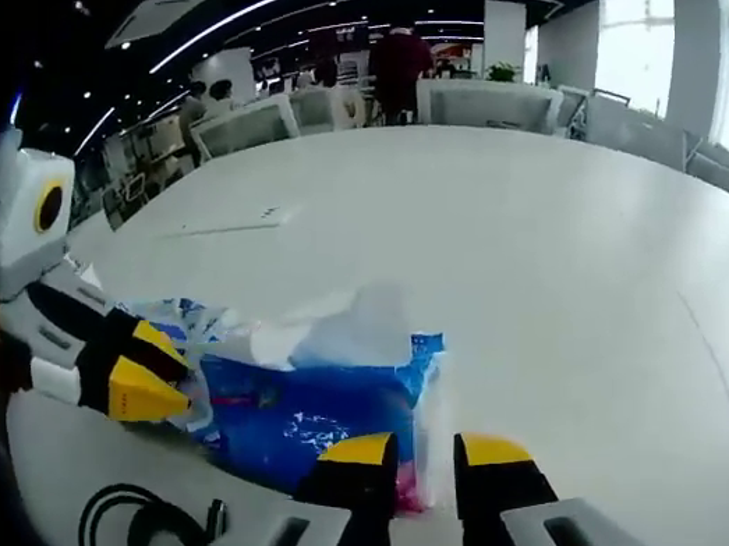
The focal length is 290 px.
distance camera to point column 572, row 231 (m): 0.276
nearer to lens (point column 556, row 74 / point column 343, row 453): point column 343, row 453
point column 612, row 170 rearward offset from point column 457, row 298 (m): 0.233
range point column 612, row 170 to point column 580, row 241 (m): 0.415
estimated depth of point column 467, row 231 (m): 0.297
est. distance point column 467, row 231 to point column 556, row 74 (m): 5.079
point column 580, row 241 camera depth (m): 0.260
